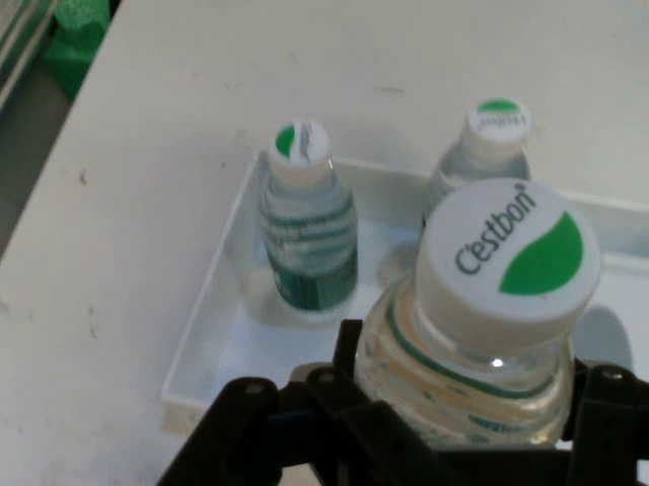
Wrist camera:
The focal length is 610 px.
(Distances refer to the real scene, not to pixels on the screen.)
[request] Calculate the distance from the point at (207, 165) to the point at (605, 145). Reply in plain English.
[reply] 35.0 cm or so.
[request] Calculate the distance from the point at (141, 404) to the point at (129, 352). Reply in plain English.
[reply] 4.3 cm or so.
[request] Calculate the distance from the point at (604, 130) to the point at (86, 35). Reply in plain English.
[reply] 56.7 cm or so.
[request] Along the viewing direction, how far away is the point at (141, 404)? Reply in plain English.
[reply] Somewhere near 45.0 cm.
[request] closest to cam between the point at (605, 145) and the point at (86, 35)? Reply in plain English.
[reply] The point at (605, 145) is the nearer one.
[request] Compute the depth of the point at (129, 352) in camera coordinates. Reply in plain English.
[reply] That's 47.0 cm.
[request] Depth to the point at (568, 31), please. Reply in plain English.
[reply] Looks like 60.7 cm.
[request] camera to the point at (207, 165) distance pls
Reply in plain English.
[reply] Estimated at 55.6 cm.
